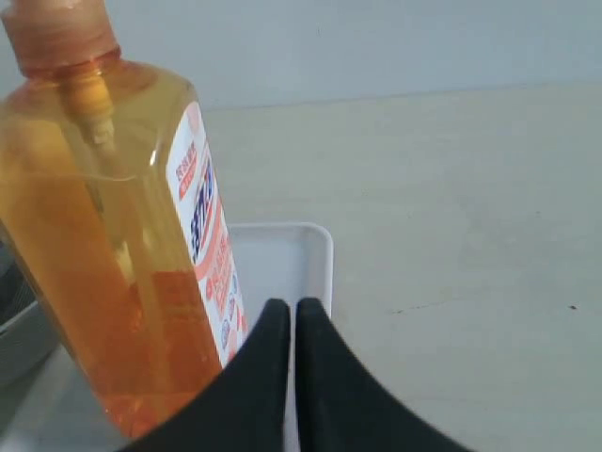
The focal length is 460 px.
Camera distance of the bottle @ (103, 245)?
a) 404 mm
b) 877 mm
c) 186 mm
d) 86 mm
c
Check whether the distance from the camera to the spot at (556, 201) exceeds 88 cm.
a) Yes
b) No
b
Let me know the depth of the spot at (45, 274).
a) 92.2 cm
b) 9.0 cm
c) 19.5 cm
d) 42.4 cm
c
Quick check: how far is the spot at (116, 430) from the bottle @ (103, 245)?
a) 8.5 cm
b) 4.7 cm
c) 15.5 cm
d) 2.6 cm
c
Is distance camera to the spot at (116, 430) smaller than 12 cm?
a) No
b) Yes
a
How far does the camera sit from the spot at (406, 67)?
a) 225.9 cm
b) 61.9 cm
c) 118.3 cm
b
